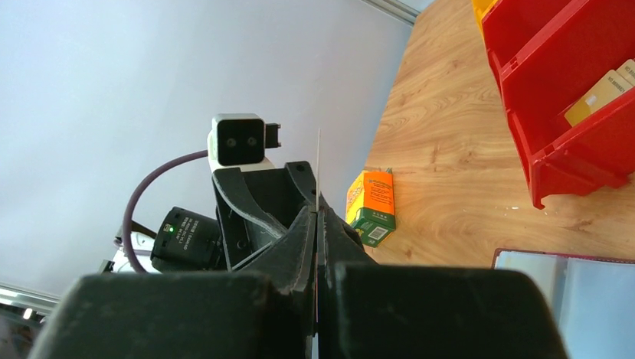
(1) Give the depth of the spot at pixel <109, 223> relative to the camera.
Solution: 76.7 centimetres
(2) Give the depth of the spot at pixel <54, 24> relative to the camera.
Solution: 73.6 centimetres
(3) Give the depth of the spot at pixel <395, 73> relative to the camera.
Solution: 91.8 centimetres
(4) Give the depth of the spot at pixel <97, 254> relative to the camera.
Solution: 76.0 centimetres
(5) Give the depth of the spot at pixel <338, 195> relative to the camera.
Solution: 88.2 centimetres
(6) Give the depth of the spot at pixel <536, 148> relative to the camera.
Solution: 30.6 centimetres
